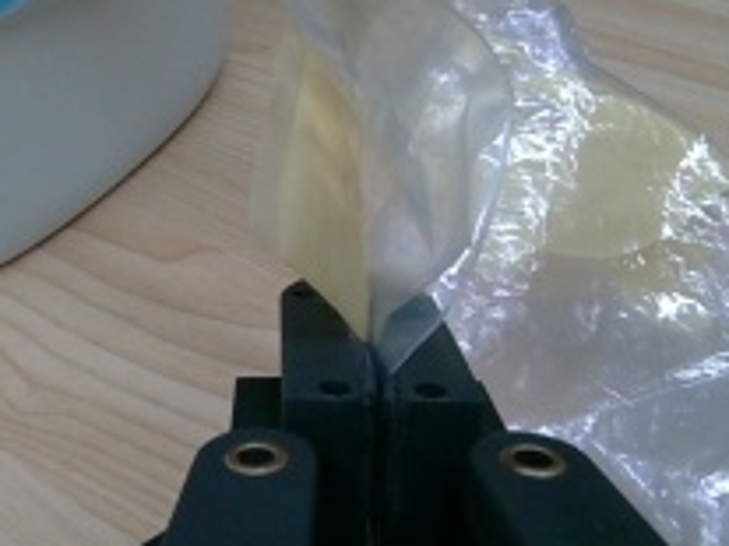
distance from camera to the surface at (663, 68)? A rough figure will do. 0.29 m
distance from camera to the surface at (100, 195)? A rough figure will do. 0.25 m
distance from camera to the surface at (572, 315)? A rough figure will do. 0.21 m
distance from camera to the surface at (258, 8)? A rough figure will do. 0.32 m
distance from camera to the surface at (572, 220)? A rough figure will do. 0.22 m
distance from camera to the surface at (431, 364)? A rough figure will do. 0.09 m
